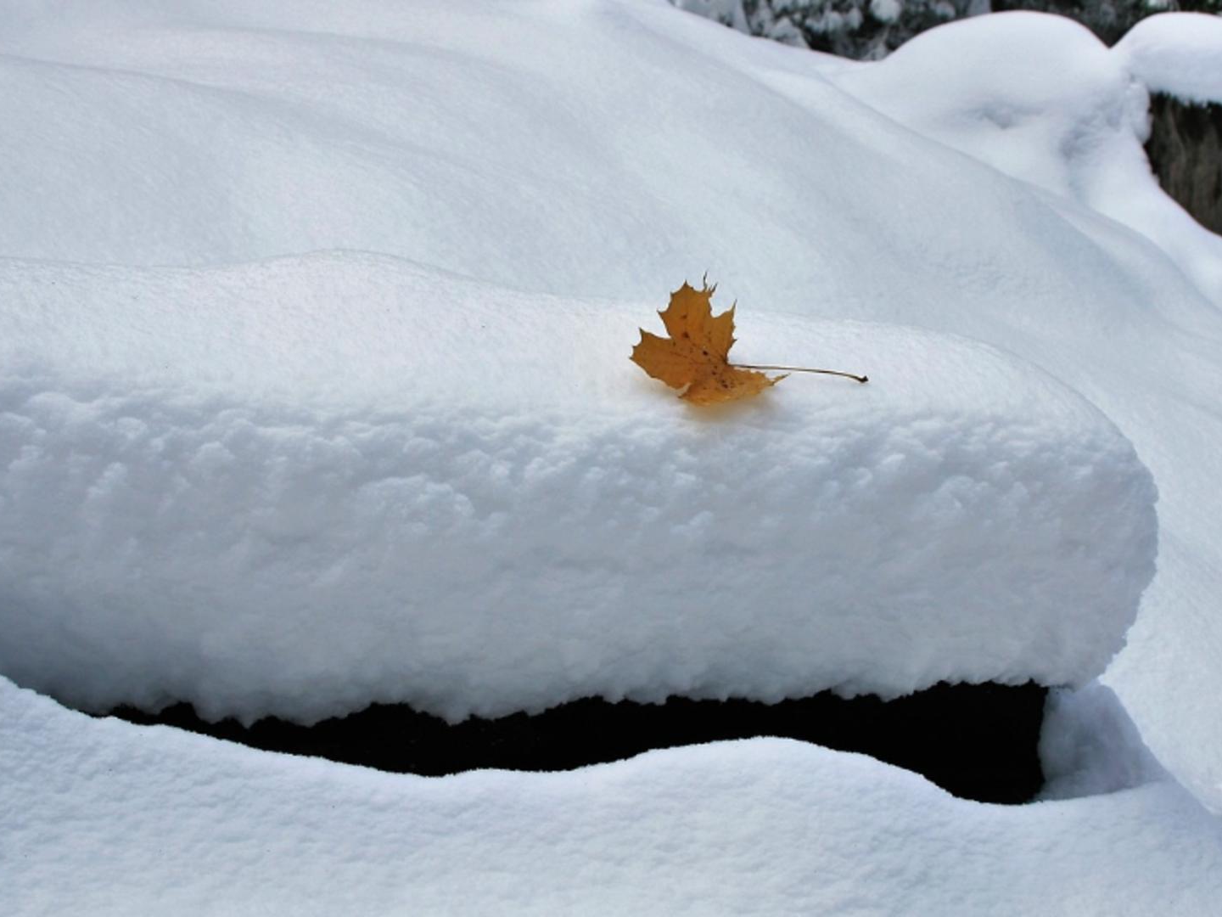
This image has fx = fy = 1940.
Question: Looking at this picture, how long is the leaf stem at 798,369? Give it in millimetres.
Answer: Around 98 mm

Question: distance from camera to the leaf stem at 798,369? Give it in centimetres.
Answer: Around 135.2 cm

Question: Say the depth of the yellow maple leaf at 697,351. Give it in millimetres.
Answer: Around 1314 mm

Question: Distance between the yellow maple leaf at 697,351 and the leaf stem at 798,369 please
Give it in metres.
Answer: Around 0.081 m

